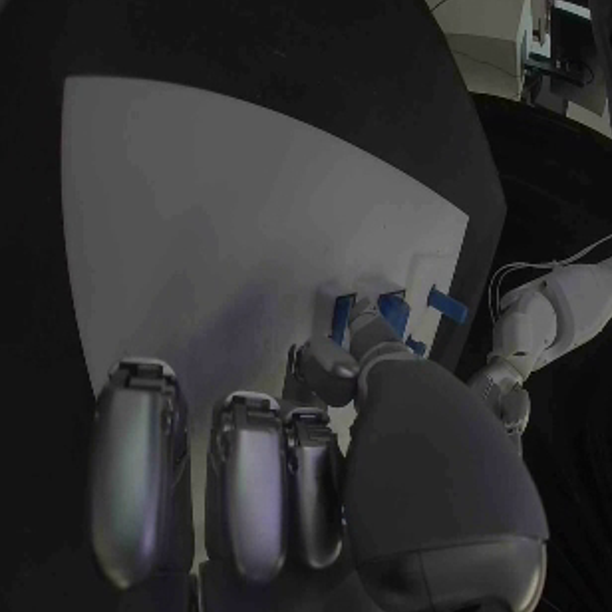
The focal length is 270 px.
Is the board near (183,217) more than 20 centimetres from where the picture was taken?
No.
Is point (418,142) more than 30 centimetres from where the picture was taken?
No.
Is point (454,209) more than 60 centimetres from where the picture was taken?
No.
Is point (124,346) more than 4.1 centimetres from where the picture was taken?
Yes.
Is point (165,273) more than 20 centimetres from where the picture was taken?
No.
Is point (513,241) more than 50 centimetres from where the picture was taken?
Yes.
